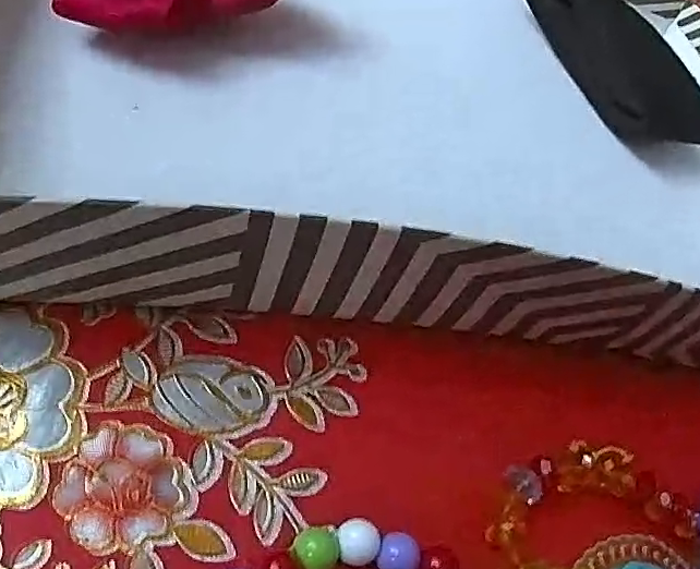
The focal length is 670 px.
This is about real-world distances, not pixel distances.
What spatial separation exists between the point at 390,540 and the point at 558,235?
0.392 feet

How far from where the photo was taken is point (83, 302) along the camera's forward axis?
0.471 ft

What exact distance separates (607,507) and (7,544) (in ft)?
0.466

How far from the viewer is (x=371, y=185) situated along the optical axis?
0.195 m

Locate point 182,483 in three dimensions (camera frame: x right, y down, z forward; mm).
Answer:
(-34, 41, 130)

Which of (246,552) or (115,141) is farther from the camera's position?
(115,141)

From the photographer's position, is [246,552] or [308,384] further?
[308,384]

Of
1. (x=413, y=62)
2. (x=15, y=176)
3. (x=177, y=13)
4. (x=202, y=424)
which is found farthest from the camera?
(x=413, y=62)

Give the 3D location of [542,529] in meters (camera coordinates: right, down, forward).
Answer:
(0.047, 0.054, 0.147)

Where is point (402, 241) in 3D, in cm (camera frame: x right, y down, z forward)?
(1.1, -0.9, 13.6)

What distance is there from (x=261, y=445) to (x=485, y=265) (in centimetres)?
6.2

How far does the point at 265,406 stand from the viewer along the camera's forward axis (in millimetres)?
146

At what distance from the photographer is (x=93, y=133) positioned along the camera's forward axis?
180mm

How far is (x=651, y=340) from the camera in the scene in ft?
0.580

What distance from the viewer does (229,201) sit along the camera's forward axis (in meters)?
0.177

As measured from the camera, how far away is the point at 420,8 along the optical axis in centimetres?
27.2

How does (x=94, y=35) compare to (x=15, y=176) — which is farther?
(x=94, y=35)

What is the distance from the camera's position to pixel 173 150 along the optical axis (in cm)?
18.3

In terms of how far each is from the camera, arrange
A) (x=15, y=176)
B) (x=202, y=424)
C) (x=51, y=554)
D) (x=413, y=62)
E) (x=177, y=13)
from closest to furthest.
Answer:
1. (x=51, y=554)
2. (x=202, y=424)
3. (x=15, y=176)
4. (x=177, y=13)
5. (x=413, y=62)

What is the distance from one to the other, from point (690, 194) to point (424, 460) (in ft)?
0.601

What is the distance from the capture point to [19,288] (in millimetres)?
136

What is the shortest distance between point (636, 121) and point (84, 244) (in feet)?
0.688

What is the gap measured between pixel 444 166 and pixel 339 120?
35mm
